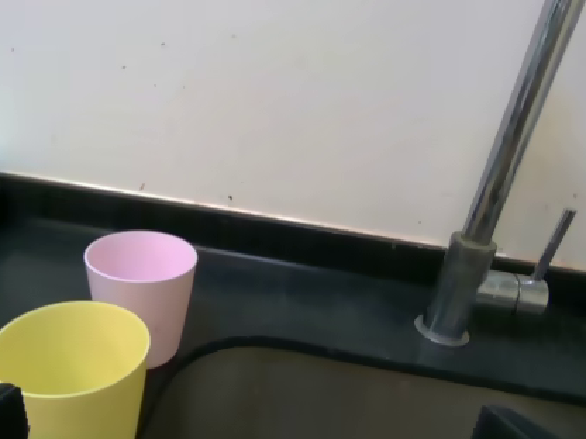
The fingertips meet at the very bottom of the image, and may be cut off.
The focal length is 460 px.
Operator: The faucet @ <471, 286> closer than 20 in to the fingertips?
(a) No
(b) Yes
Robot: b
Operator: Approach-axis distance from fingertips to the pink cup @ <140, 261>, please.
(a) 9.3 in
(b) 6.0 in
Robot: a
Operator: I need to center on the pink cup @ <140, 261>. Shift left or right?
(a) right
(b) left
Robot: b
Operator: Find: distance between gripper tips and the yellow cup @ <68, 352>.
(a) 3.8 in
(b) 1.9 in
(c) 15.9 in
(d) 7.8 in
Robot: d
